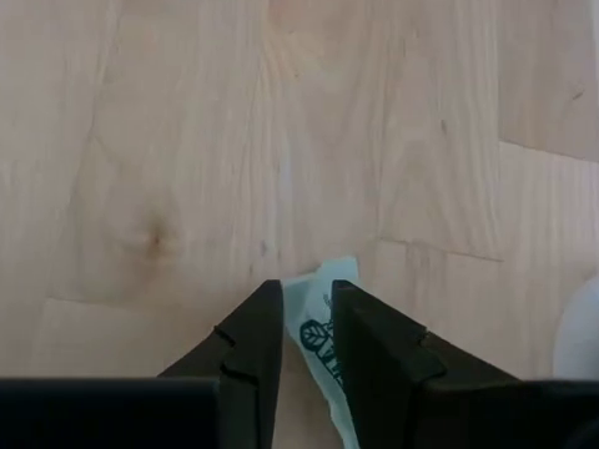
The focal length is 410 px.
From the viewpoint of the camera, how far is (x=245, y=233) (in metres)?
0.12

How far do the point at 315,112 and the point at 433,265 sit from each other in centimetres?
6.3

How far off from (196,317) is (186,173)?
0.138 feet

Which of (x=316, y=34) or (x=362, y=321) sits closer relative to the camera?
(x=362, y=321)

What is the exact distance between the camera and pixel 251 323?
77mm

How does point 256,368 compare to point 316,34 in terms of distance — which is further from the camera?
point 316,34

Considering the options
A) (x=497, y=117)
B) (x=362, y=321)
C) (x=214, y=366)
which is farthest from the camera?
(x=497, y=117)

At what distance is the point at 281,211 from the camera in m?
0.12

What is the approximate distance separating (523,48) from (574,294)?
3.91 inches

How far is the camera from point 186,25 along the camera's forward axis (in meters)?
0.13

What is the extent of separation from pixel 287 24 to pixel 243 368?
12.3 centimetres

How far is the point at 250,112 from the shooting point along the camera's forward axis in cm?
12.9

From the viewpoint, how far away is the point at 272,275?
0.12 m

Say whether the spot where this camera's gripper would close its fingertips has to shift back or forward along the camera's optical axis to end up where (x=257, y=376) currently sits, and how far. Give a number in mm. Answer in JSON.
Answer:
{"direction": "back", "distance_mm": 51}

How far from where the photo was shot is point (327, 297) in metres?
0.12

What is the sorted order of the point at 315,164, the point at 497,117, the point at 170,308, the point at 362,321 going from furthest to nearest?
the point at 497,117 > the point at 315,164 > the point at 170,308 > the point at 362,321

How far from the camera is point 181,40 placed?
5.06 inches

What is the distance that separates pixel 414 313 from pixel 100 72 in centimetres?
12.2

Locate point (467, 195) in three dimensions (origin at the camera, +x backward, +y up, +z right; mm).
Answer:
(-145, 10, 58)

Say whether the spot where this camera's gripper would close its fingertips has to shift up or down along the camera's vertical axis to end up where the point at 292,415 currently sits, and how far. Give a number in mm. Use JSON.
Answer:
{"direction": "down", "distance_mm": 33}

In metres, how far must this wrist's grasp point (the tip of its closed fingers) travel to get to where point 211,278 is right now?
0.03

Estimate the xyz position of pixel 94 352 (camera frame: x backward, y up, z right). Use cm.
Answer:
(-10.0, -3.3, -5.3)

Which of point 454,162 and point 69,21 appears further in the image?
point 454,162

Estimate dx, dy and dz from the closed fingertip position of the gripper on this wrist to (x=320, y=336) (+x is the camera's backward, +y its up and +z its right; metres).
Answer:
(-0.004, -0.012, 0.004)

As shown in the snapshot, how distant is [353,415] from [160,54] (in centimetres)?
11.7

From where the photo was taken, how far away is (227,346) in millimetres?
67

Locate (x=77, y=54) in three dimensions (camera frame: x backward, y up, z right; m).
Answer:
(-0.118, 0.052, -0.068)
